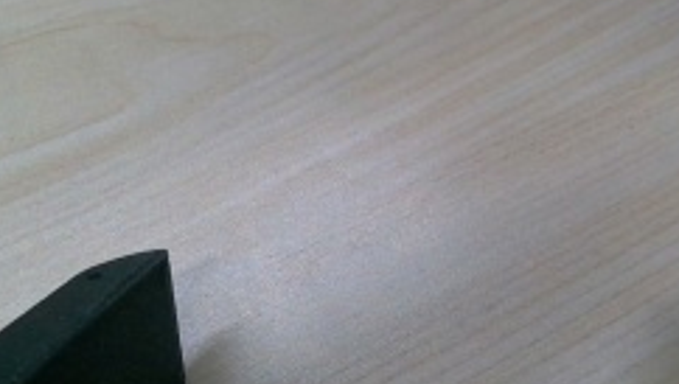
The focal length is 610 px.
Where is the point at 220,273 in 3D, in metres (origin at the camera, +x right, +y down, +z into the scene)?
(-0.027, 0.019, 0.145)

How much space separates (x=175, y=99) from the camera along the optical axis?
0.17 m

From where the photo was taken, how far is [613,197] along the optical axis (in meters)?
0.15

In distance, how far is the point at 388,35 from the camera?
18.0cm

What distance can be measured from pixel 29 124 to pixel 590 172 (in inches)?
5.79

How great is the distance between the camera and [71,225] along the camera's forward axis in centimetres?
15.5

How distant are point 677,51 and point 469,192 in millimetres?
80

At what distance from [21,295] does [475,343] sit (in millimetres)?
104

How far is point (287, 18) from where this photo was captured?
0.608 feet

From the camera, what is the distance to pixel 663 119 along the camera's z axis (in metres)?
0.16

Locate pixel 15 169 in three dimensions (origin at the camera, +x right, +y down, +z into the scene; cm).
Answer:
(-8.1, -0.5, 16.4)

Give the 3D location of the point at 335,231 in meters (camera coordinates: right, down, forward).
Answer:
(-0.001, 0.010, 0.149)

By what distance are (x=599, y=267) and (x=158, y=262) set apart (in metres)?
0.10

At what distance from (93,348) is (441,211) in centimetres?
9.2

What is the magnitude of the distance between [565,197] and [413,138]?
0.137 ft

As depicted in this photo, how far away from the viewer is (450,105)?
166mm

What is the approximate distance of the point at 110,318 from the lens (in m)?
0.08

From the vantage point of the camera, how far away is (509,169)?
0.507 feet
